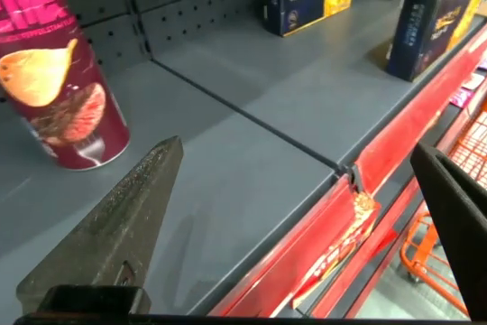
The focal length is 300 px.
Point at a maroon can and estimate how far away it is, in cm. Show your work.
Location: (62, 90)
Endpoints: (9, 102), (94, 54)
Apparent span = sqrt((94 - 9)^2 + (102 - 54)^2) = 98 px
True span: about 6.6 cm
Distance = focal length * true span / apparent span = 300 * 6.6 / 98 = 20.2 cm
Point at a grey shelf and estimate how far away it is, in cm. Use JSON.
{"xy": [282, 99], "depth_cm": 31.0}
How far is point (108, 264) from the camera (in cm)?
7.2
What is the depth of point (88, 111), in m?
0.221
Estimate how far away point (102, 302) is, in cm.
6.3
